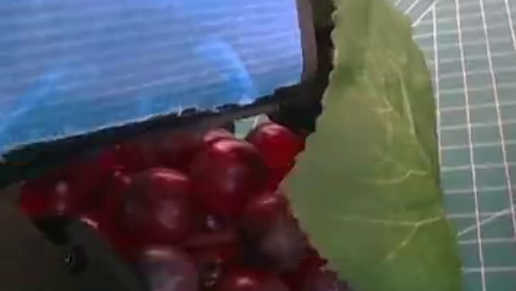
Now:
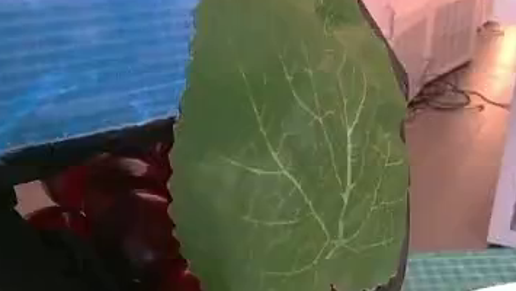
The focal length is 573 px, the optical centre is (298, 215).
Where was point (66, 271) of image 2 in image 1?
on the gripper
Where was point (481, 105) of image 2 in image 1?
out of view
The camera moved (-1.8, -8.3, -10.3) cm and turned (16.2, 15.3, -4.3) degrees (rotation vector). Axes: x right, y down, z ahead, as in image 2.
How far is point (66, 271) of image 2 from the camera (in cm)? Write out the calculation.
Same point in image 1: it moves with the camera, so can't triangulate
Depth ≈ 8.4 cm
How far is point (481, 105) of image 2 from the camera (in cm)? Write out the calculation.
Same point in image 1: out of view, so can't triangulate
Depth ≈ 295.6 cm
